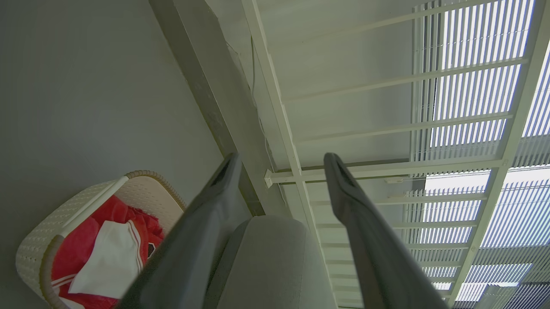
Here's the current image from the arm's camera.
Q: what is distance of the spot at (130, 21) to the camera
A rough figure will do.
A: 20 in
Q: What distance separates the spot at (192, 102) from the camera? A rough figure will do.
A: 28 in
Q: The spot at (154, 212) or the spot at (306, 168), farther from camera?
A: the spot at (306, 168)
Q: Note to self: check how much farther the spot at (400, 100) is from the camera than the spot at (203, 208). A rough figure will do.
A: 33 in
